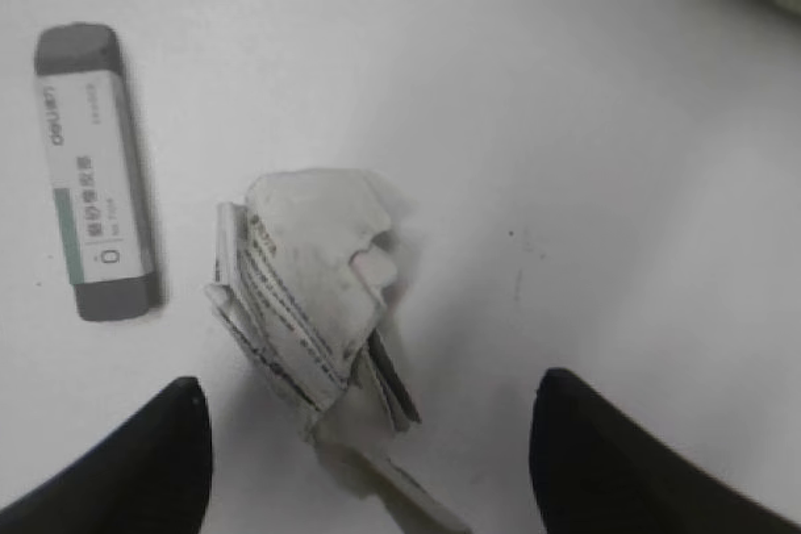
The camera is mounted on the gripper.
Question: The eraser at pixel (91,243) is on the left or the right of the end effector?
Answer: Left.

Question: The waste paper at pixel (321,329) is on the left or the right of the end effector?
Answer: Left.

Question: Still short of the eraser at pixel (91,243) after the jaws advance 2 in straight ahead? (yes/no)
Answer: No.

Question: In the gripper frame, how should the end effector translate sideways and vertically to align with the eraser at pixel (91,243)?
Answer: Left by 5.9 cm and up by 2.6 cm.

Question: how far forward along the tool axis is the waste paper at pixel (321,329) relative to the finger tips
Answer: Roughly 2.9 cm.

